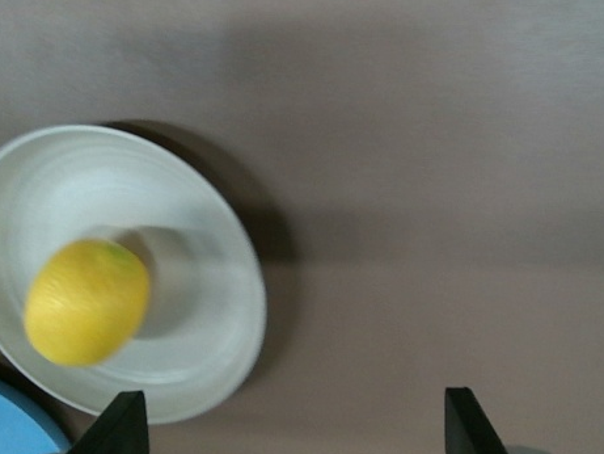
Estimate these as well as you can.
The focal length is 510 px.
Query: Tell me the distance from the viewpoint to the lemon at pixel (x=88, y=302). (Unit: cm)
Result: about 27.7 cm
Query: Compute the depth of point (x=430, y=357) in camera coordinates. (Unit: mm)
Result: about 306 mm
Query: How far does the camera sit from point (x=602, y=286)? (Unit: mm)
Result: about 267 mm
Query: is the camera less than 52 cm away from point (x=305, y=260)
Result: yes
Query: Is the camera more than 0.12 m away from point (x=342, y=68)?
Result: yes
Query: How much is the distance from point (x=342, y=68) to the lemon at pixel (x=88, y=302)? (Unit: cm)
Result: about 18.2 cm
